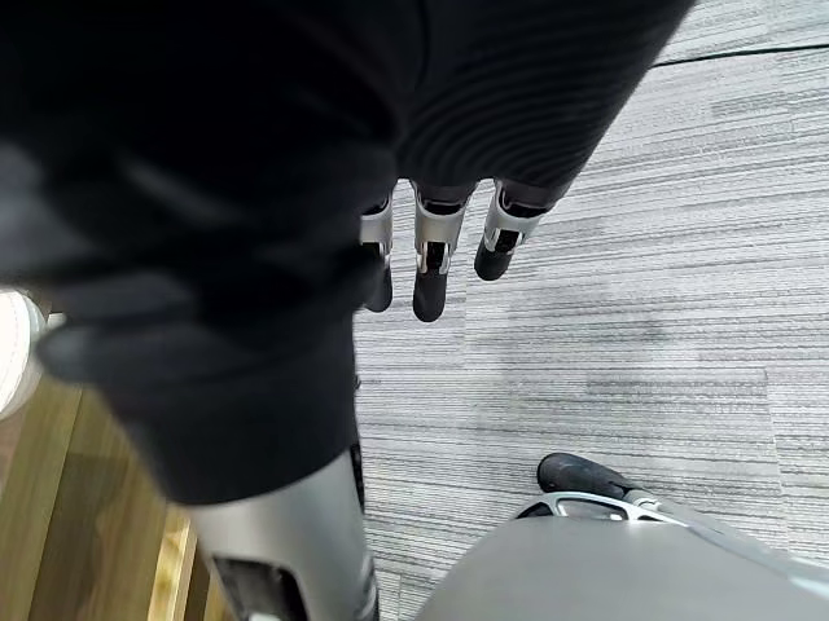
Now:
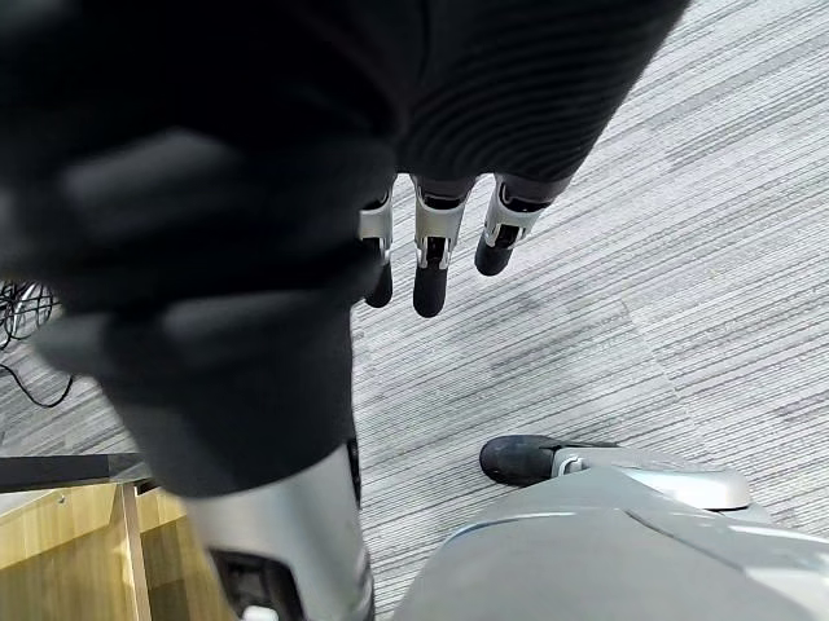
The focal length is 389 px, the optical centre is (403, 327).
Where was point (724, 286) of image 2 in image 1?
out of view
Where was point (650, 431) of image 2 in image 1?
[739, 516]
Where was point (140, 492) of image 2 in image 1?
hidden
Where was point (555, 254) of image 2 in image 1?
[711, 293]
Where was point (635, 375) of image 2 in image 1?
[748, 454]
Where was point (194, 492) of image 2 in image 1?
on the gripper
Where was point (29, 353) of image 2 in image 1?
hidden
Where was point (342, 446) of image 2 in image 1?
on the gripper
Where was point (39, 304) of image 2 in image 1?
hidden
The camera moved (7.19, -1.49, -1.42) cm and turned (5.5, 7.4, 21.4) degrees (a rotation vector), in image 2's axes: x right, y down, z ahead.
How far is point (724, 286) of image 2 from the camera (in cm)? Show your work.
In image 1: out of view, so can't triangulate
Depth ≈ 47.2 cm
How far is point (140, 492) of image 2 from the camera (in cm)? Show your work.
In image 1: hidden, so can't triangulate
Depth ≈ 43.7 cm
